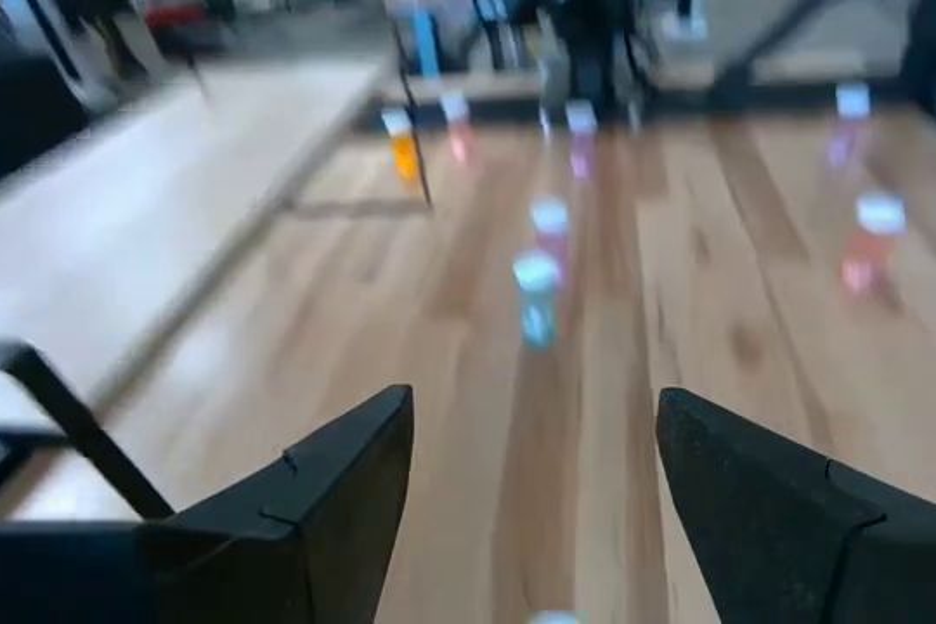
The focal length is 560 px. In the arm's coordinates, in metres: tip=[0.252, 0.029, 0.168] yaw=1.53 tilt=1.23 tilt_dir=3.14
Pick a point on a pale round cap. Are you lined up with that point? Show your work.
Pale round cap: at (879, 205)
Where the gripper would land if lowered straight down: below the picture
Error right in the picture ≈ 0.239 m
Error up in the picture ≈ 0.270 m
Picture right, in the arm's axes = (cos(yaw), sin(yaw)) = (cos(1.53), sin(1.53)) = (0.041, 0.999)
Picture up, in the arm's axes = (-sin(yaw), cos(yaw)) = (-0.999, 0.041)
Move = error right × picture right + error up × picture up = 0.239 × (0.041, 0.999) + 0.270 × (-0.999, 0.041) = (-0.260, 0.250) m
Target = tip + move = (0.252, 0.029) + (-0.260, 0.250) = (-0.008, 0.279) m
Length of the move = √((-0.260)² + 0.250²) = 0.361 m
Lined up (within 0.02 m)? 0.361 ≥ 0.02, so no
